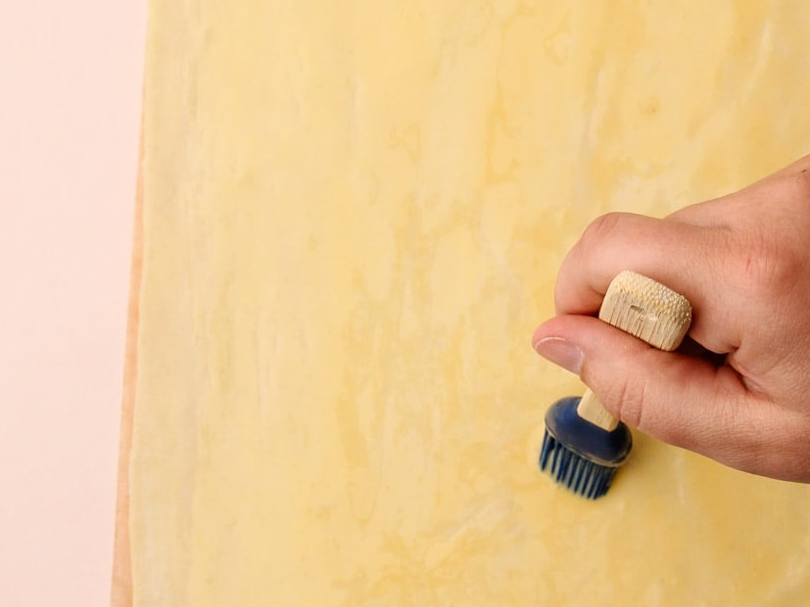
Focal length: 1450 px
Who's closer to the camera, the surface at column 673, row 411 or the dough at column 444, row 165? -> The surface at column 673, row 411.
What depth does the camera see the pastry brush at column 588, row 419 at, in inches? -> Approx. 16.9 inches.
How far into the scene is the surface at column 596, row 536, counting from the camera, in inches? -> Approx. 18.0 inches.
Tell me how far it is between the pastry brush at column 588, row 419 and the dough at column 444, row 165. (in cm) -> Approx. 9.6 centimetres.
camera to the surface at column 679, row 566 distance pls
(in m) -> Approx. 0.457 metres.
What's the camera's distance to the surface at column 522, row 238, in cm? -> Approx. 45.9 centimetres.
